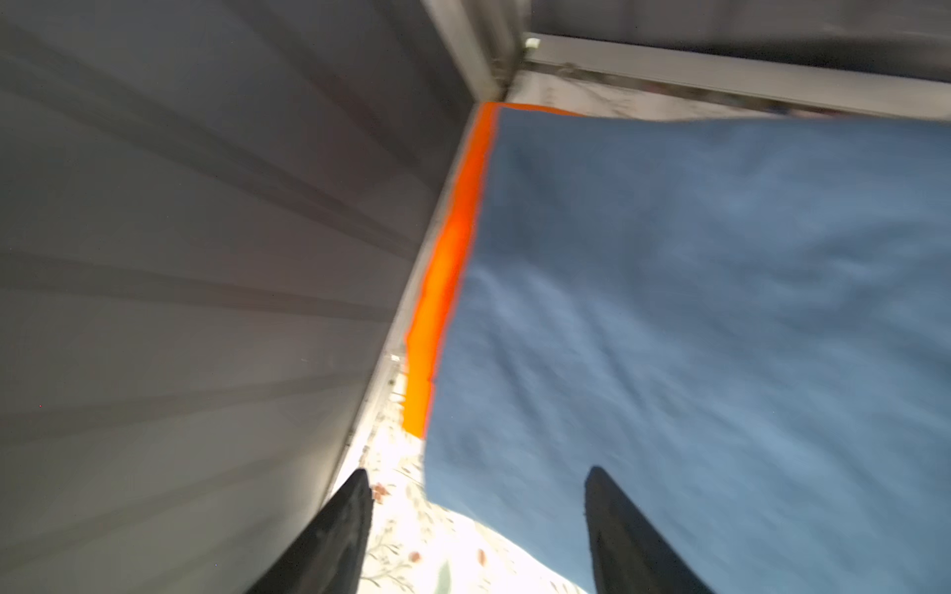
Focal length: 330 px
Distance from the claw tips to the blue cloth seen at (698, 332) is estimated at 12 cm.
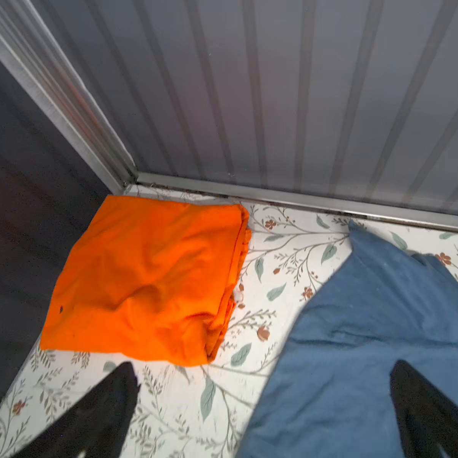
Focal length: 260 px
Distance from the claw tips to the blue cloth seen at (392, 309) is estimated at 28 cm.
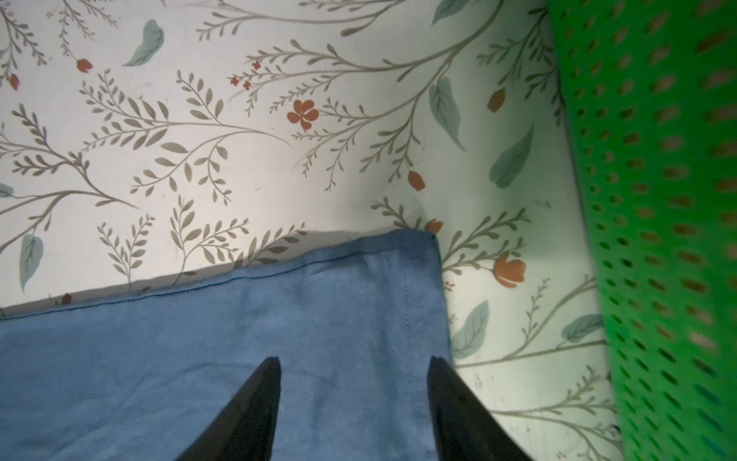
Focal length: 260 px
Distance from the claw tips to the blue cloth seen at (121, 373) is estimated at 15 cm.
